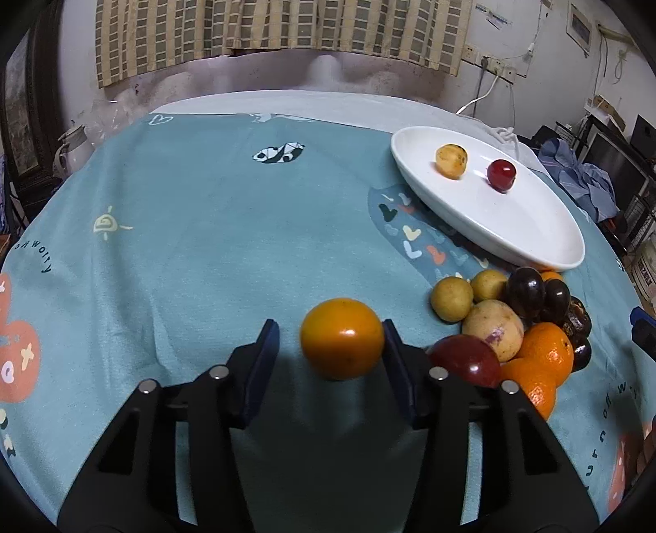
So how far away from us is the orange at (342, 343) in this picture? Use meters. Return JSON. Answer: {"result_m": 0.096}
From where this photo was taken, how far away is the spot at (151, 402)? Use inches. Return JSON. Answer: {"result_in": 2.1}
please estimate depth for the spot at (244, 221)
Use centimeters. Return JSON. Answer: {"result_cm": 17.7}
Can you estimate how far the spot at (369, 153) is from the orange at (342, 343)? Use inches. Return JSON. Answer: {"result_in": 9.4}
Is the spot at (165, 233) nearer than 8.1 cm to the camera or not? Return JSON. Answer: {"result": false}
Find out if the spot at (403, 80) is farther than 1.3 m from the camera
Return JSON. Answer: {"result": false}
